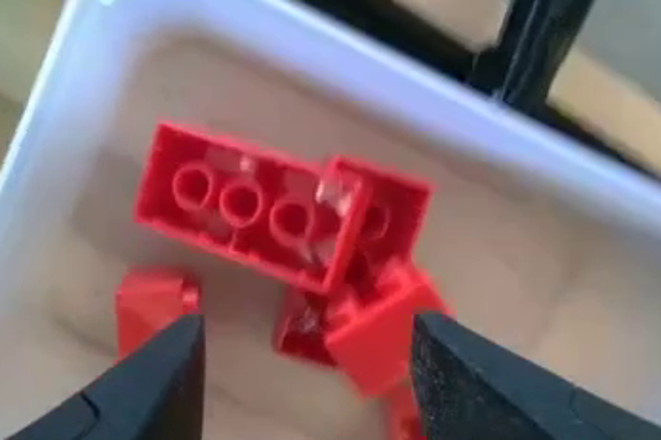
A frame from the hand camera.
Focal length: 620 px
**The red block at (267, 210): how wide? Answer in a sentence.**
The true width of the red block at (267, 210) is 0.032 m.

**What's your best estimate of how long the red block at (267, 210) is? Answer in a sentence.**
Judging from the image, the red block at (267, 210) is about 0.067 m long.

